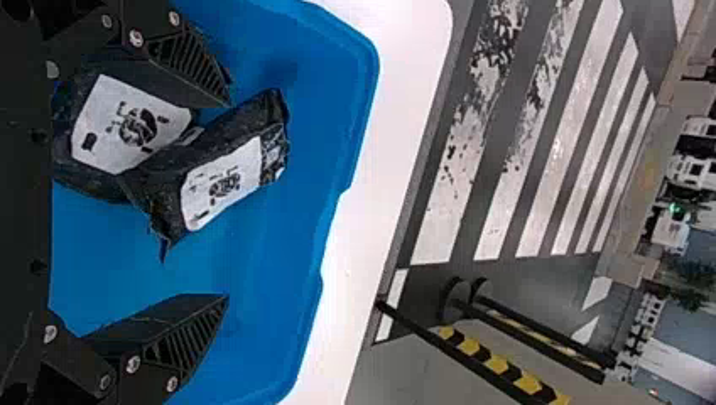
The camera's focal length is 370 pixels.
additional distance the spot at (571, 323) beyond the spot at (569, 286) = 0.73 m
camera-nearest of the spot at (434, 252) and the spot at (536, 129) = the spot at (434, 252)
the spot at (520, 88) or the spot at (571, 48) in front = the spot at (520, 88)
camera-to-spot at (282, 154) distance = 0.30 m
3D dist the spot at (536, 129) to the spot at (569, 286) = 3.03 m
